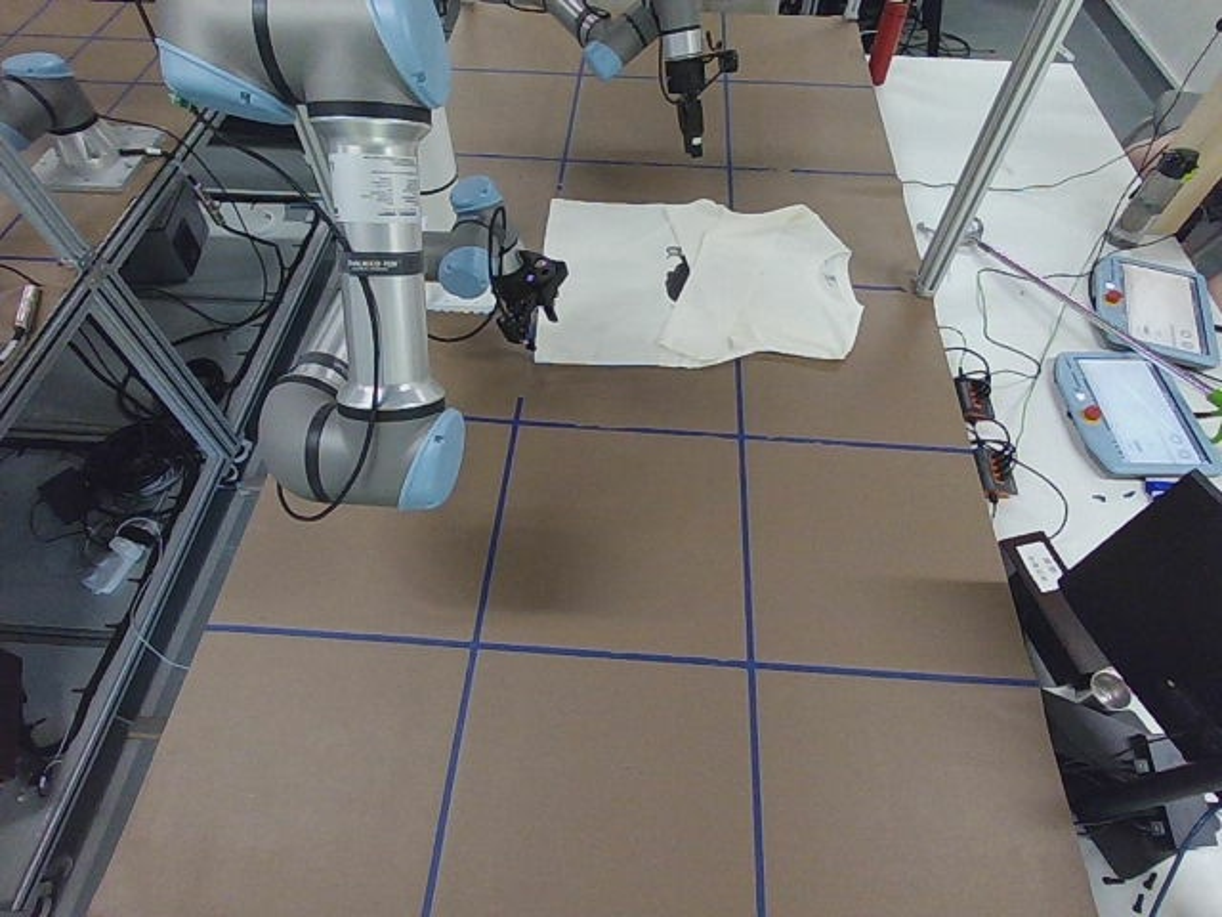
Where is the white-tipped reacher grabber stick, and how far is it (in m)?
(976, 232), 1.696 m
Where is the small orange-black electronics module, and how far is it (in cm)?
(974, 396), 138.2 cm
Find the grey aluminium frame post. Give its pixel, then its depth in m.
(1047, 39), 1.027 m
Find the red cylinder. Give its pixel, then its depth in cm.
(892, 29), 199.0 cm
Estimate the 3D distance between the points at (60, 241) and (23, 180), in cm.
14.2
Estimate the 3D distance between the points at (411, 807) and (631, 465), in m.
0.599
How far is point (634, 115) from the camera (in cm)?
183.8
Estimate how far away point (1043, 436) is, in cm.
136.3
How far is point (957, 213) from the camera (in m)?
1.277
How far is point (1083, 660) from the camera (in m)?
1.051
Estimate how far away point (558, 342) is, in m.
1.359
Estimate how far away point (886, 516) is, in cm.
115.0
